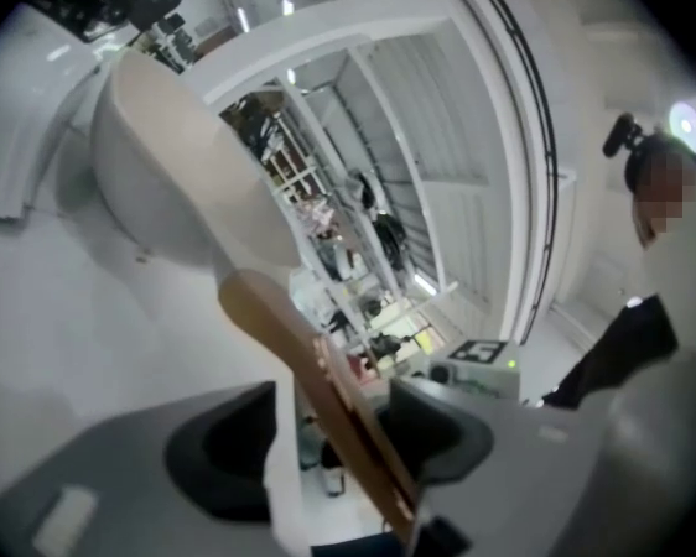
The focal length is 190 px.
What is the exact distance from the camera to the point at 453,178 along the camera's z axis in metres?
1.945

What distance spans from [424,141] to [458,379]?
281.5 centimetres

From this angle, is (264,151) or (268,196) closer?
(268,196)

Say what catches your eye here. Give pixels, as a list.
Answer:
- handle (307, 357)

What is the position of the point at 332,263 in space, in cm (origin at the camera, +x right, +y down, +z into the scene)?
(-11.3, -11.5, 135.9)

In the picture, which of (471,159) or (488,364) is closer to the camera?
(488,364)

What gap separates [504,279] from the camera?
178.3cm

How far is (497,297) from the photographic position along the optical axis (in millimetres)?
2048

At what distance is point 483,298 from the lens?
107.51 inches

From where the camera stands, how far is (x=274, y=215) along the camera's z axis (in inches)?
11.41

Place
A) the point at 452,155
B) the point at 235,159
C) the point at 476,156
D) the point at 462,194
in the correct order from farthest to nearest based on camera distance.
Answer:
the point at 462,194 > the point at 452,155 > the point at 476,156 > the point at 235,159

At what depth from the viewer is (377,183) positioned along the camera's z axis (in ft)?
3.714

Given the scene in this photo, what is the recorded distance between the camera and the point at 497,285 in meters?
1.958

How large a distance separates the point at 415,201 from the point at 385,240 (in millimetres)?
371

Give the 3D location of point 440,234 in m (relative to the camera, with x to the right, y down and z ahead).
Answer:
(1.623, -0.781, 3.107)

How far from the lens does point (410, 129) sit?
2121 millimetres

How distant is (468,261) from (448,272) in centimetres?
84.1

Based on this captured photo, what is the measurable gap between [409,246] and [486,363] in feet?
6.387
